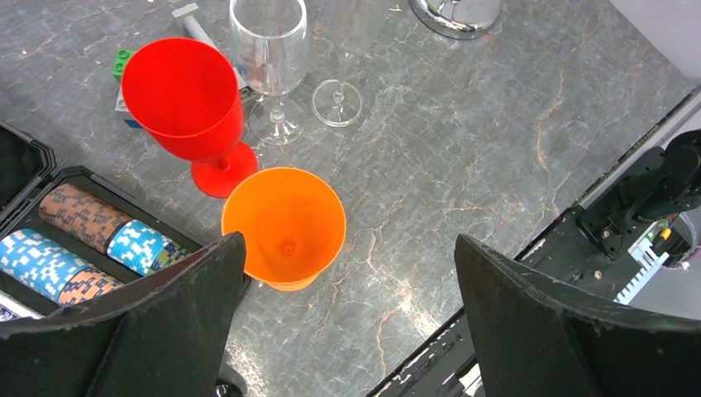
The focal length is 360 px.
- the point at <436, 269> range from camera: 42.3 cm
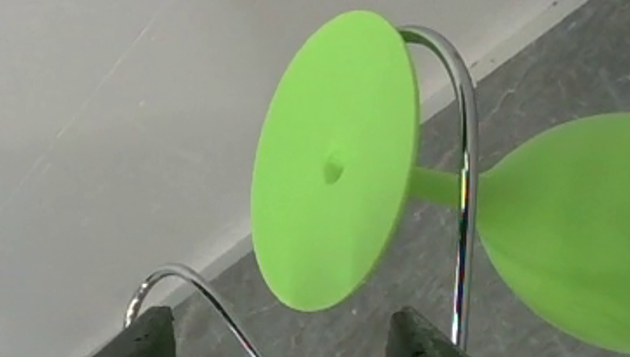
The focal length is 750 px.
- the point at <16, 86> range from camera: 58.5 cm
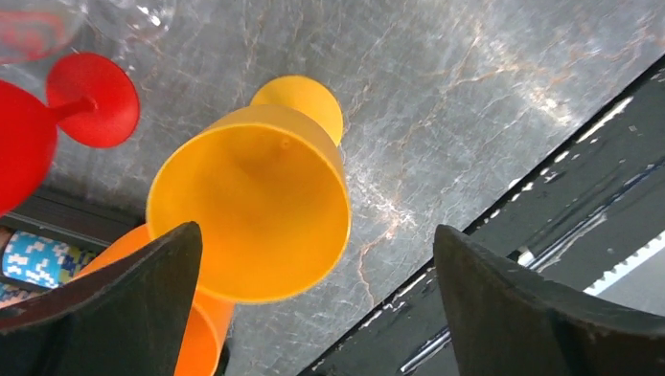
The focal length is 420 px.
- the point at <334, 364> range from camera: 41.2 cm
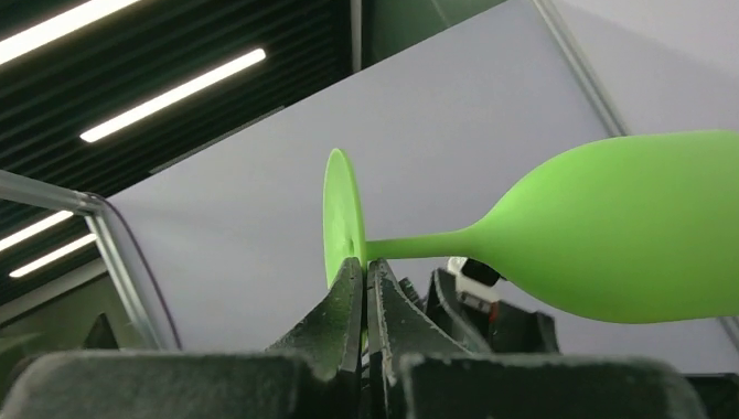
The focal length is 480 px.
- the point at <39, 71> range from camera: 209.0 cm
